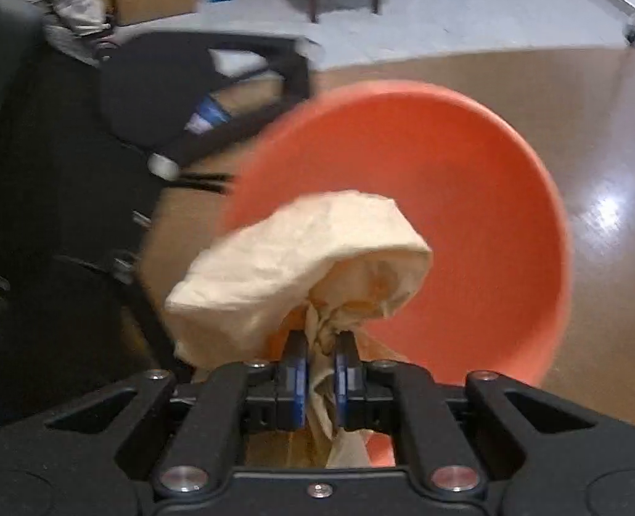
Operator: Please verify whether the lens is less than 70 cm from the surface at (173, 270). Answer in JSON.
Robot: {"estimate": true}
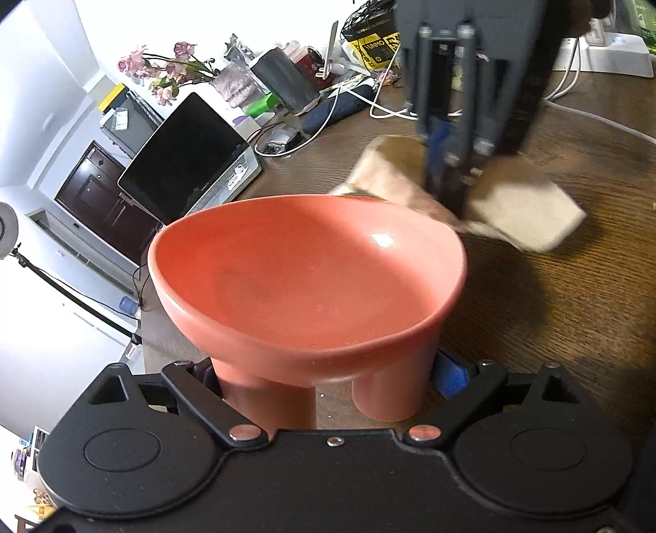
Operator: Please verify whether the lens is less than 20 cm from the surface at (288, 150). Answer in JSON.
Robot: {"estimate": false}
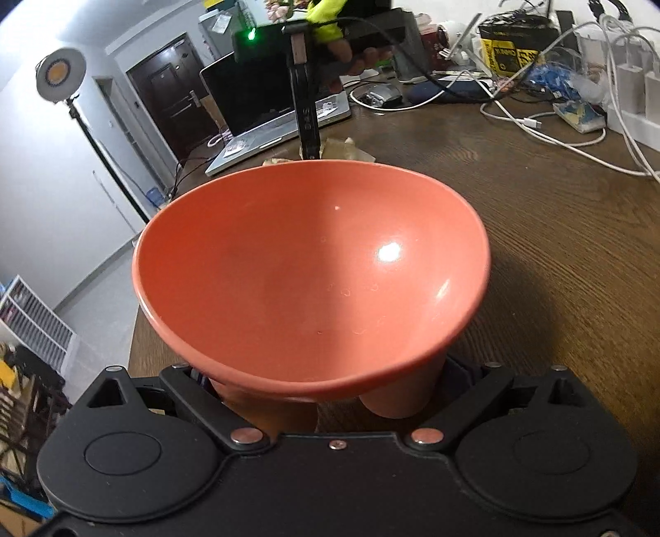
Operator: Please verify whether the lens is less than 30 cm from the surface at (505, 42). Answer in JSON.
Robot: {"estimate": false}
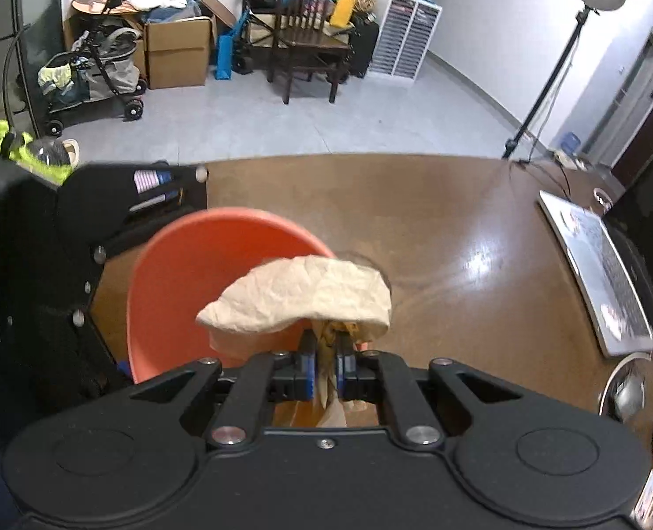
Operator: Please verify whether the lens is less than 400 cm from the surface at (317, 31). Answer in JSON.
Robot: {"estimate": true}
